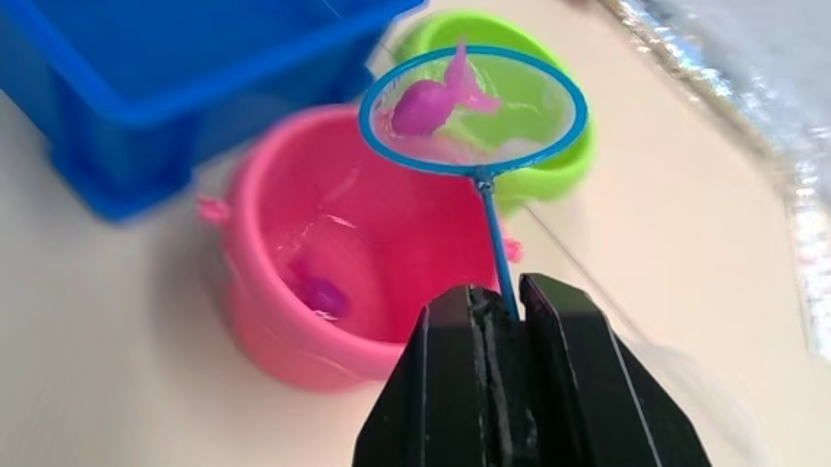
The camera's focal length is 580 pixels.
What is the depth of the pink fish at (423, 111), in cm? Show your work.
Actual span ≈ 3.5 cm
Opposite edges: (393, 131), (475, 78)
Span in pixels = √((475 − 393)² + (131 − 78)²) = 98 px
Depth = focal length × actual span ÷ span in pixels = 580 × 3.5 ÷ 98 = 20.7 cm
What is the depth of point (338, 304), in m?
0.274
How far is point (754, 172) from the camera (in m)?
0.575
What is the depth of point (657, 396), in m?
0.064
